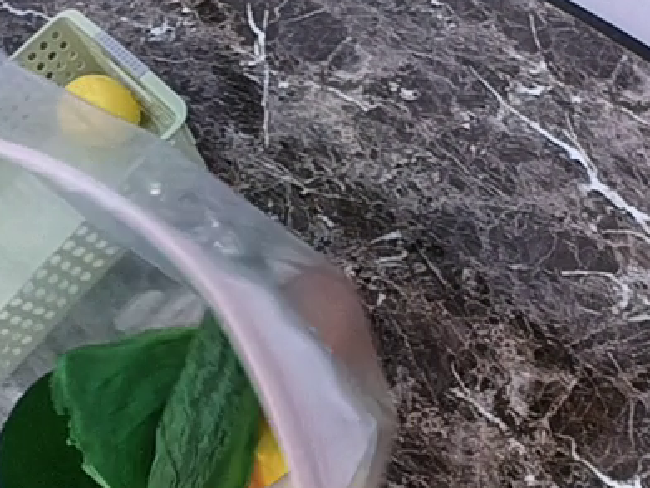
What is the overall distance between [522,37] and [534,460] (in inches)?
13.96

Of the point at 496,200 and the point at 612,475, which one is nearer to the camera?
the point at 612,475

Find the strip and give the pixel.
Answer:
(300, 415)

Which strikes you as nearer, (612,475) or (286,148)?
(612,475)

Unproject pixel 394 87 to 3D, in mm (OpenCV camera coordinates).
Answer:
(59, -133, 469)

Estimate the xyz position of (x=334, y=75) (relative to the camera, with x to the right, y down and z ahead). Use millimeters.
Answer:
(9, -147, 482)

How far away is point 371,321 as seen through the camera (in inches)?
15.90

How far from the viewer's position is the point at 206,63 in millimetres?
509

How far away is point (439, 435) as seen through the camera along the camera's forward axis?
0.369 m

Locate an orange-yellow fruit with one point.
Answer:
[268,462]

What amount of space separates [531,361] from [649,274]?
11.6 cm

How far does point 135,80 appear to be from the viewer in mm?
441

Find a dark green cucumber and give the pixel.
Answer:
(200, 430)

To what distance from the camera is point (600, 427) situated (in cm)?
35.2

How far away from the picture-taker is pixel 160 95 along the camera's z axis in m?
0.401

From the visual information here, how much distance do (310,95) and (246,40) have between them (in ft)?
0.311

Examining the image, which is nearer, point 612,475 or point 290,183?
point 612,475

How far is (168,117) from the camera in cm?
43.5

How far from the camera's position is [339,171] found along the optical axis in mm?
448

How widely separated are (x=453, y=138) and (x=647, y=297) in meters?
0.197
